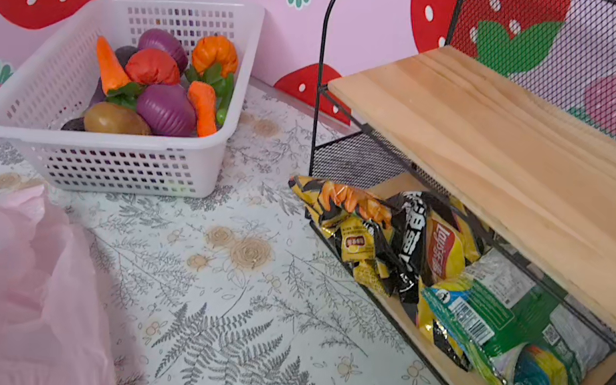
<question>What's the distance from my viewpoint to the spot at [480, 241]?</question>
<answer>43.5 centimeters</answer>
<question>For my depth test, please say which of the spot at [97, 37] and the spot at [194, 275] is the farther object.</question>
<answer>the spot at [97, 37]</answer>
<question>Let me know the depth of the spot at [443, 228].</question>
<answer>42.9 centimeters</answer>
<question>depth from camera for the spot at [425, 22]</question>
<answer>54.0 centimeters</answer>
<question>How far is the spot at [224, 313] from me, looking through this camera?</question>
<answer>42.2 centimeters</answer>
